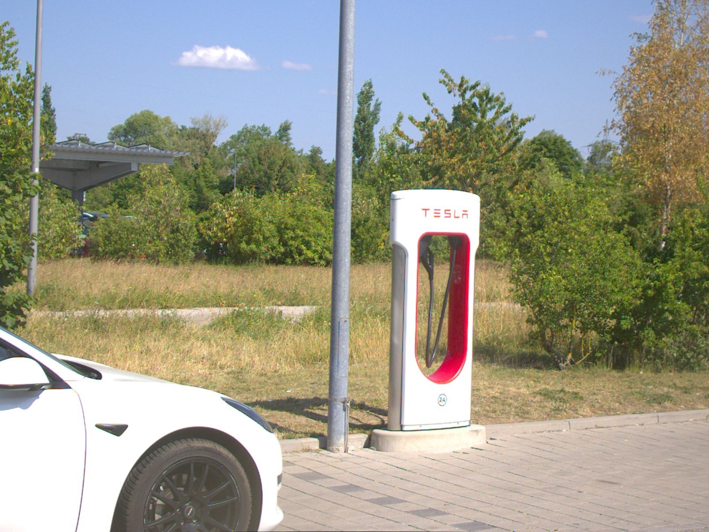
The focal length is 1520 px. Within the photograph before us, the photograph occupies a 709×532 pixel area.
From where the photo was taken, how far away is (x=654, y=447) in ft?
37.1

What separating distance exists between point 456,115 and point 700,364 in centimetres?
2753

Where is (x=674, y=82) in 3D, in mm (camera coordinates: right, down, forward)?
(7519, -4281, 35789)

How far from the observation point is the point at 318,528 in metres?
8.26

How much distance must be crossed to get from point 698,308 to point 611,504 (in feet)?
20.5

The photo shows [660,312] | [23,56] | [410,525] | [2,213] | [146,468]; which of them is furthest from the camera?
[23,56]

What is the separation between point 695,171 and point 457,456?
1009 inches

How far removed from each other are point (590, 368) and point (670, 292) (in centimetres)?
108

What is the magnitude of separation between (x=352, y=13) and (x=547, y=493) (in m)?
3.43

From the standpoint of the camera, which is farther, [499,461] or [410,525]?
[499,461]

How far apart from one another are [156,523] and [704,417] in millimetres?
7134

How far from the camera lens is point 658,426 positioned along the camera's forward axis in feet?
40.5

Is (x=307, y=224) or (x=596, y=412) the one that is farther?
(x=307, y=224)

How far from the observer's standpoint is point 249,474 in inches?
273

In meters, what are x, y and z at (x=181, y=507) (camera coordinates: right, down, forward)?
(-0.77, 1.07, 6.78)

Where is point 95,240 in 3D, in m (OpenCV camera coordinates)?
(-6.10, -0.60, 35.59)

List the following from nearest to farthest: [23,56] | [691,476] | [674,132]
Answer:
[691,476] → [23,56] → [674,132]

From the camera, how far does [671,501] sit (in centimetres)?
937

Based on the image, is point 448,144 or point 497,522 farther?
point 448,144

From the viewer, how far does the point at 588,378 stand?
14.5 meters

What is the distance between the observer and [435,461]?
10387mm

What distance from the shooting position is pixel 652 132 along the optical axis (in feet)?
121

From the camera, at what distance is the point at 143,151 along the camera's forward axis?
57.4 m
